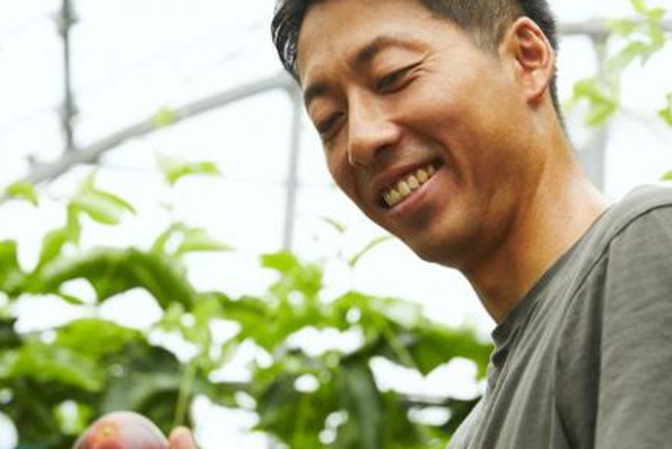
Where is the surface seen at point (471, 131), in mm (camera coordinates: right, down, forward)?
(122, -84, 1446)

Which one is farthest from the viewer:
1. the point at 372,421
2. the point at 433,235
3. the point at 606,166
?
the point at 606,166

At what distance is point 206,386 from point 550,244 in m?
1.55

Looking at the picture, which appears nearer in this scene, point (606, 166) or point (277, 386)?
point (277, 386)

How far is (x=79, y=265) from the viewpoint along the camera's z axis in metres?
2.89

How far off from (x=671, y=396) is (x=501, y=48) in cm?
57

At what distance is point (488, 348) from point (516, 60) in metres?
1.26

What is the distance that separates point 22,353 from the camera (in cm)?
286

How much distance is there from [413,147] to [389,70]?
73mm

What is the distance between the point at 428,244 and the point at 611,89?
4.26 ft

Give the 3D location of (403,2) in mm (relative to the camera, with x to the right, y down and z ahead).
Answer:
(63, -208, 1507)

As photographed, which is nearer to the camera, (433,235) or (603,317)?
(603,317)

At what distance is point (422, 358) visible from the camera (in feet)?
9.37

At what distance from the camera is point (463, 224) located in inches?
57.1

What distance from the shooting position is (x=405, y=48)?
146cm

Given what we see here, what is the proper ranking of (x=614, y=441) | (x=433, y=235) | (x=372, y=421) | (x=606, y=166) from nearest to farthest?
(x=614, y=441) < (x=433, y=235) < (x=372, y=421) < (x=606, y=166)

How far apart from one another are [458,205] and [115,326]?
1607 millimetres

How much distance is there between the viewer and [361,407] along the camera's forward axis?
2.82 metres

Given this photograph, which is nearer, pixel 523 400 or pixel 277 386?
pixel 523 400

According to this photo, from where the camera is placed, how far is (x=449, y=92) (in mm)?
1441

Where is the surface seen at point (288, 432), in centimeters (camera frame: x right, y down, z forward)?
(-9, 38, 293)

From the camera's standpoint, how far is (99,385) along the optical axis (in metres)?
2.86

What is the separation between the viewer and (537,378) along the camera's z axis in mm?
1222
